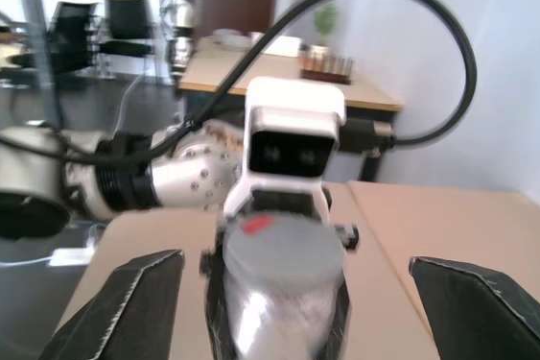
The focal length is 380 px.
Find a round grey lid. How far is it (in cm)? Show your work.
Pixel: (288, 251)
Opposite edges: (225, 243), (343, 259)
Size in the image = sqrt((343 - 225)^2 + (259 - 243)^2) = 119 px
Actual size ≈ 4.8 cm
Depth = focal length * actual size / size in the image = 380 * 4.8 / 119 = 15.3 cm
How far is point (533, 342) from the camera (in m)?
0.062
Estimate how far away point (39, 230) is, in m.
0.272
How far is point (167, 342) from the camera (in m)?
0.089
